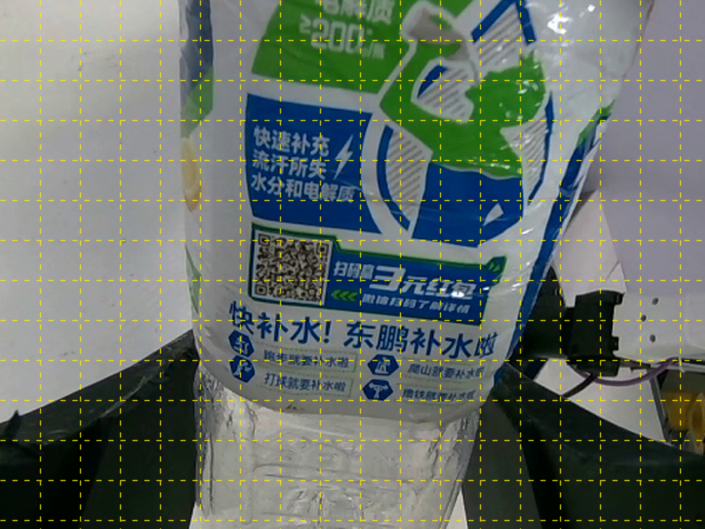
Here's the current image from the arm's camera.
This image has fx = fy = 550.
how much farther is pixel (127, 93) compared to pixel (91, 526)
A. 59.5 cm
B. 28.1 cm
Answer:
B. 28.1 cm
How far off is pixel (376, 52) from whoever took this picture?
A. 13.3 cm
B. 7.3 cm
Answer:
B. 7.3 cm
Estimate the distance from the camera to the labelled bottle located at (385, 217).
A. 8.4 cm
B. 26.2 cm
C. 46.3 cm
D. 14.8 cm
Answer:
A. 8.4 cm
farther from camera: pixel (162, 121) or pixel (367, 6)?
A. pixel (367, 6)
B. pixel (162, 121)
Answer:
B. pixel (162, 121)
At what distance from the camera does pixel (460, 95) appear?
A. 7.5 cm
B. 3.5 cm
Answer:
A. 7.5 cm
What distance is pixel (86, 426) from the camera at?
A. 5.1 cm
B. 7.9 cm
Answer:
B. 7.9 cm
